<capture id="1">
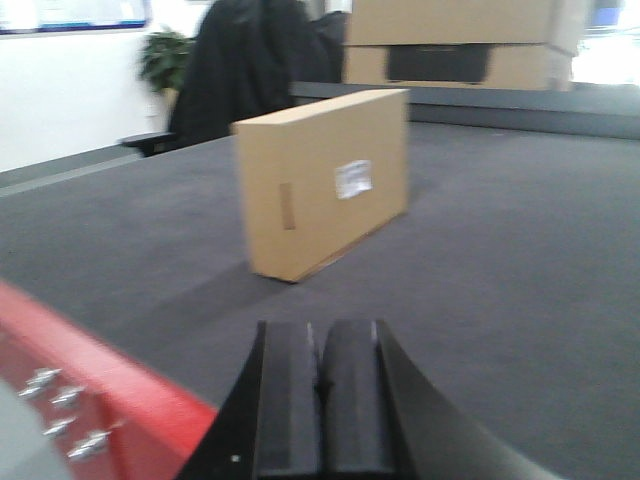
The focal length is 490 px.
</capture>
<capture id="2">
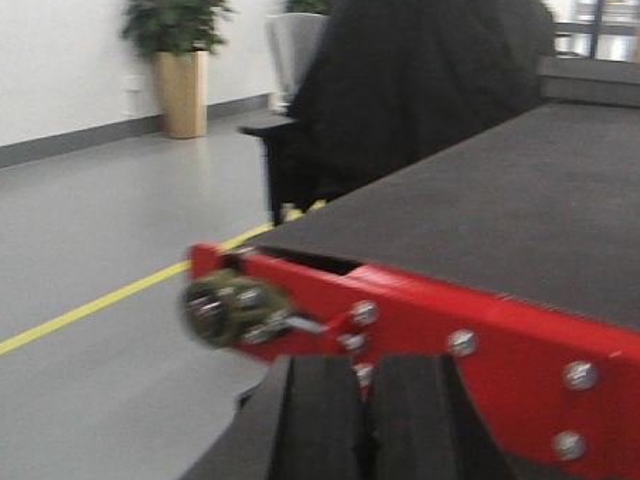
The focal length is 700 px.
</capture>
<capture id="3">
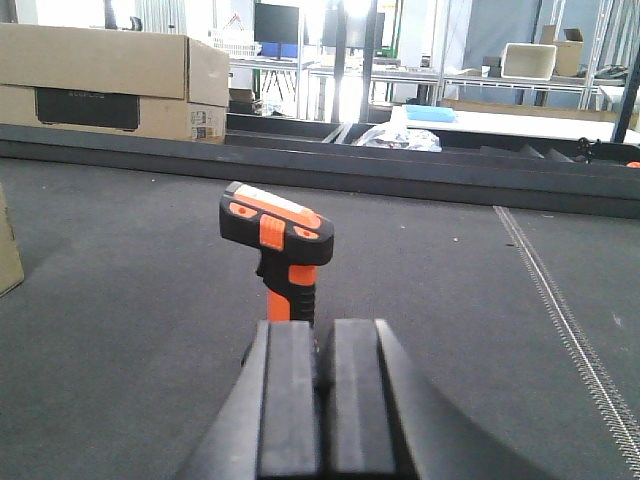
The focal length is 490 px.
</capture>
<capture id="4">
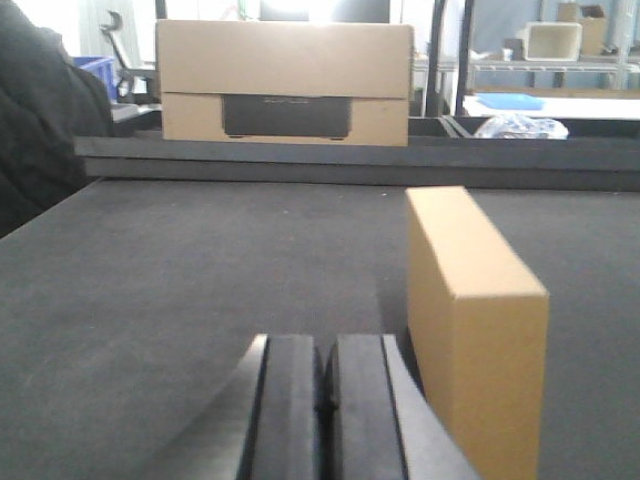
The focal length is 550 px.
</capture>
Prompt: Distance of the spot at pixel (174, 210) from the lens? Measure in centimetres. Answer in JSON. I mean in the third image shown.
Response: {"value_cm": 90.1}

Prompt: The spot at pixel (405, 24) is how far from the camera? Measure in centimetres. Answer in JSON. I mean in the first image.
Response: {"value_cm": 103.5}

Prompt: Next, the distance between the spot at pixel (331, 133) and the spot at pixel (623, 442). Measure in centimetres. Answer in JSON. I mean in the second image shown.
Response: {"value_cm": 135.3}

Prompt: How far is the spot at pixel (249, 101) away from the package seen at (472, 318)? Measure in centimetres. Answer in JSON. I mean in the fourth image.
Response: {"value_cm": 79.6}

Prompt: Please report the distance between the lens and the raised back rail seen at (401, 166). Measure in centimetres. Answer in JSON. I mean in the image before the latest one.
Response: {"value_cm": 101.6}

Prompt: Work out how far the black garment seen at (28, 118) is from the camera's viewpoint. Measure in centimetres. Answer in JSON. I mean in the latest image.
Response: {"value_cm": 114.7}

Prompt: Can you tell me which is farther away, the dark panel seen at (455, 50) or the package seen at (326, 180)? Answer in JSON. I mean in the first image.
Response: {"value": "dark panel"}

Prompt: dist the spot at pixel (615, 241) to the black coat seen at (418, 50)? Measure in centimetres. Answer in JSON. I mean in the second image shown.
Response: {"value_cm": 101.7}

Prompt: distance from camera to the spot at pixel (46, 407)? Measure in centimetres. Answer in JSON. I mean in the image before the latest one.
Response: {"value_cm": 43.5}

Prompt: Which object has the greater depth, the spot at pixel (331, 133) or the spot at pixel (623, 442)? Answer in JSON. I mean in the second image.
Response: {"value": "spot at pixel (331, 133)"}

